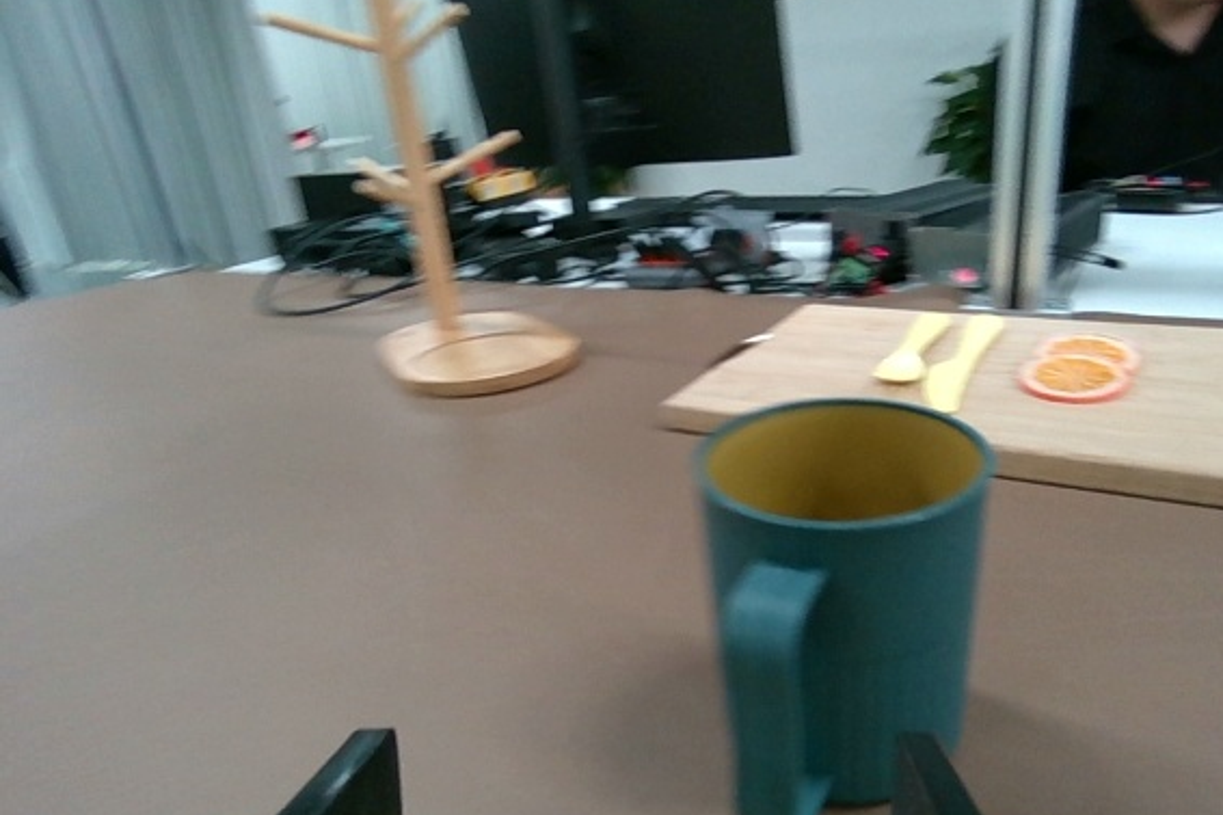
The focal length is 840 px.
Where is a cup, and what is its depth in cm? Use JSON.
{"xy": [856, 675], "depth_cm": 21.9}
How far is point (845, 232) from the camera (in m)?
0.938
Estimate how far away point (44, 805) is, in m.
0.266
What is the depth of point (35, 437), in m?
0.594
